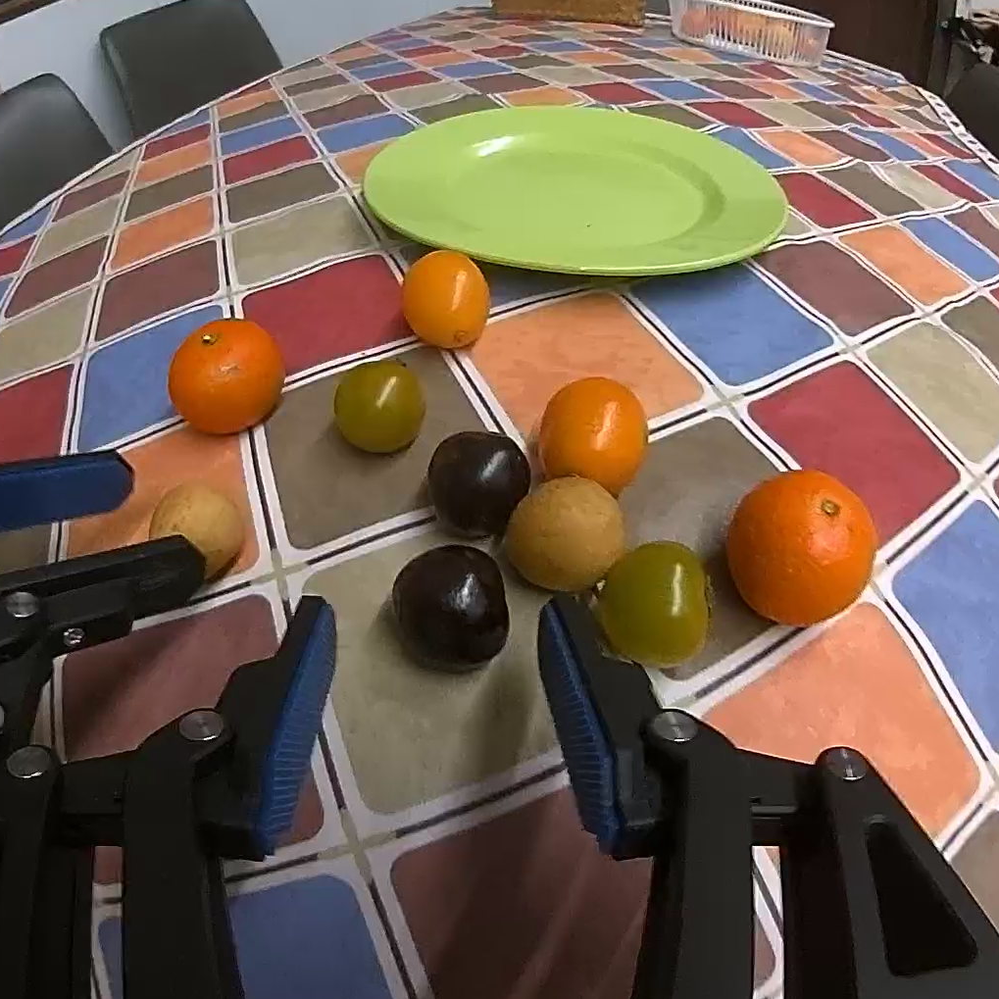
10 mm wide hole, the dark fruit located at column 452, row 611 pass or not No
Before I pick it up, is the green tomato located at column 380, row 407 wider than 52 mm? No
Tell me which of the tan round fruit located at column 566, row 526 and the green tomato located at column 380, row 407 is more distant from the lens. The green tomato
Which is closer to where the photo was taken from, the green plate located at column 561, row 190 or the dark fruit located at column 452, row 611? The dark fruit
Width across the tan round fruit located at column 566, row 526, please. I need it in mm. ~28 mm
